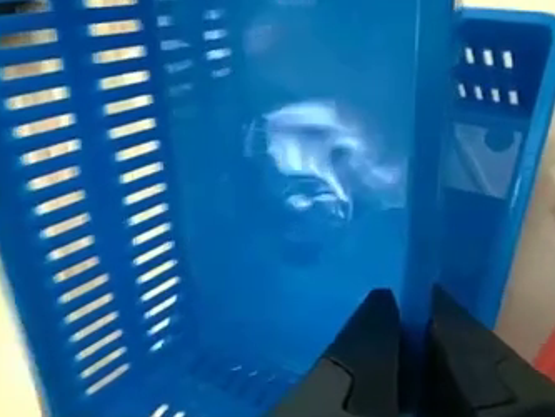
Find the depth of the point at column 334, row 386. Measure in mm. 64
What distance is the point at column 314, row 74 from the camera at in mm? 166
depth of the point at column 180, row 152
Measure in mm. 189
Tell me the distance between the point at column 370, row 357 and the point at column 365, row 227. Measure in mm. 99
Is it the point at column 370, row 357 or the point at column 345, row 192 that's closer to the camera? point at column 370, row 357
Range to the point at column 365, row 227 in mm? 168
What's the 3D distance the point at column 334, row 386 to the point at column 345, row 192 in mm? 110
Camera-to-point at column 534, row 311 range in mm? 237
